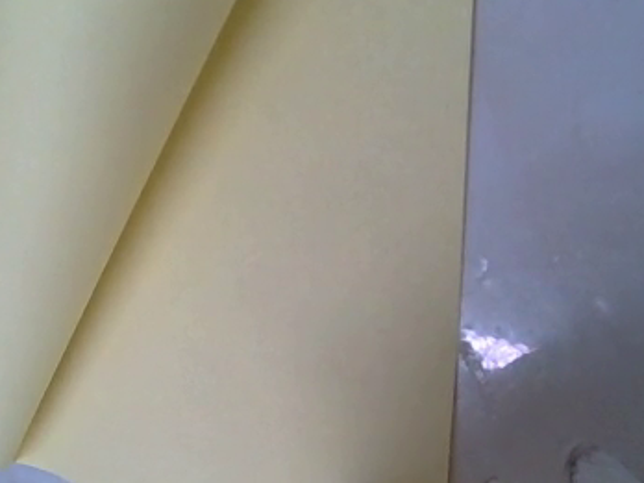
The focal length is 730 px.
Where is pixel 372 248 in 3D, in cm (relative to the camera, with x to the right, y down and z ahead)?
(0.5, 0.1, 7.7)

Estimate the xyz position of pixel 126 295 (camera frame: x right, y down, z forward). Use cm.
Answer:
(-2.9, 0.8, 10.9)

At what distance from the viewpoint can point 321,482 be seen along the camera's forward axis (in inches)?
3.55

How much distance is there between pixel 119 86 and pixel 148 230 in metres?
0.026

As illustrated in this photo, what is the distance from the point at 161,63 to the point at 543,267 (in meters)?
0.045

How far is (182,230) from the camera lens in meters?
0.097

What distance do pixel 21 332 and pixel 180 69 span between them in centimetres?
5.3

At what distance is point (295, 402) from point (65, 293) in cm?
3.9

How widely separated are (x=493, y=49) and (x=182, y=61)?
0.034m

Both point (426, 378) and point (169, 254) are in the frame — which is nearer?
point (426, 378)

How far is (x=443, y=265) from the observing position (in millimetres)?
72

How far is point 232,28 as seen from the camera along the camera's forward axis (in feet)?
0.274

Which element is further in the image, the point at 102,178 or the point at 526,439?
the point at 102,178

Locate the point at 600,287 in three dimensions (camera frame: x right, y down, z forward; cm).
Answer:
(2.4, 0.4, 6.1)

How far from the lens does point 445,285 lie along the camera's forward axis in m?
0.072

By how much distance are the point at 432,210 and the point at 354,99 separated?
1.4 cm

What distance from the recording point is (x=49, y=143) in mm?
87

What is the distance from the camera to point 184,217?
96 millimetres

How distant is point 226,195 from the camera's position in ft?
0.295

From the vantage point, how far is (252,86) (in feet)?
0.273
